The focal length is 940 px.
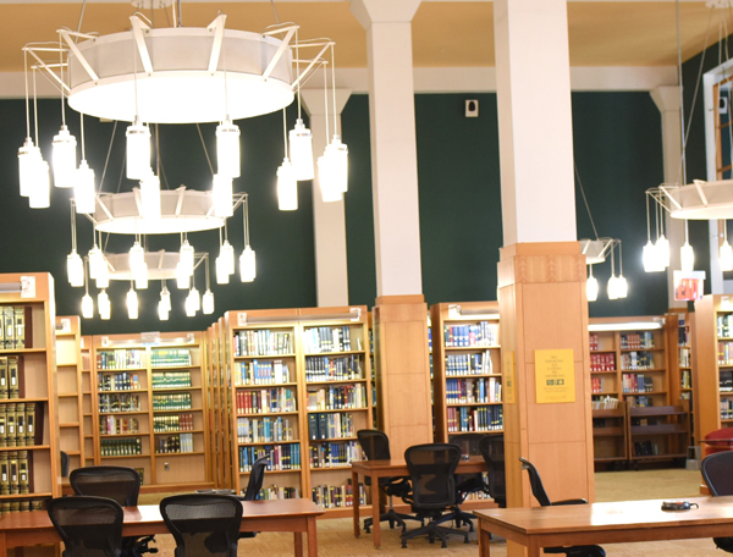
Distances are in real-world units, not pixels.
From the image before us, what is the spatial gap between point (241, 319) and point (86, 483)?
405 cm

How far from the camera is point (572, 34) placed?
49.6ft

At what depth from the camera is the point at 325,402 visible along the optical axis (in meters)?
11.5

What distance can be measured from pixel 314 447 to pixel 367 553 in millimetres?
2639

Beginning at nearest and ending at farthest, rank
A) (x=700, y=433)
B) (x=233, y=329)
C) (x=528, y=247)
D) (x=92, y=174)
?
(x=92, y=174) → (x=528, y=247) → (x=233, y=329) → (x=700, y=433)

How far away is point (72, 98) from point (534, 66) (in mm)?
4086

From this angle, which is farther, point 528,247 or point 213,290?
point 213,290

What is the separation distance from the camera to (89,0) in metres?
12.2

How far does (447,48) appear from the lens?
15602 mm

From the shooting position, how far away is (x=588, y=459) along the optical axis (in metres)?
7.34

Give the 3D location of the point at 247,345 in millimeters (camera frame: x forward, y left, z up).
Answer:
(11367, 1436, -802)

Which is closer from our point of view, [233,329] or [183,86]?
[183,86]

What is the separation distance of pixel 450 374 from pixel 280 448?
229 centimetres

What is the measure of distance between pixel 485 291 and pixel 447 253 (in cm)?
94

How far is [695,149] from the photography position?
53.6 feet

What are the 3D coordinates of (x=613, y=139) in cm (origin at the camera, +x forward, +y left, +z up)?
(1731, -454, 255)

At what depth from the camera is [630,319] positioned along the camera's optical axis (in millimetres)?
15414

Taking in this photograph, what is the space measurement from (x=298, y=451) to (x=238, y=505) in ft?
18.4

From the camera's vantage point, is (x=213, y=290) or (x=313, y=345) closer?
(x=313, y=345)

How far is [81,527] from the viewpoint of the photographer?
5926mm

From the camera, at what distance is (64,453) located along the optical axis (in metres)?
10.8

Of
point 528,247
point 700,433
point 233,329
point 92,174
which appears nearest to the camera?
point 92,174

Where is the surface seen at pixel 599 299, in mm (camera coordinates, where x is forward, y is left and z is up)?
(17016, -4199, -386)
